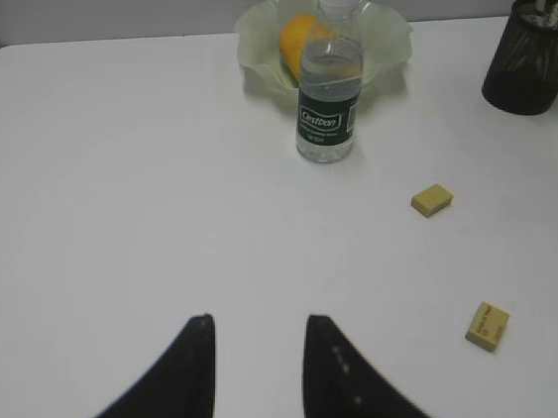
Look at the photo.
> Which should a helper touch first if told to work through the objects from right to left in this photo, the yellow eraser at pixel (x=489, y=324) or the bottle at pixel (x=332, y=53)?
The yellow eraser.
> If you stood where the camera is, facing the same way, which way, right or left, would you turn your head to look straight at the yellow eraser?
Right.
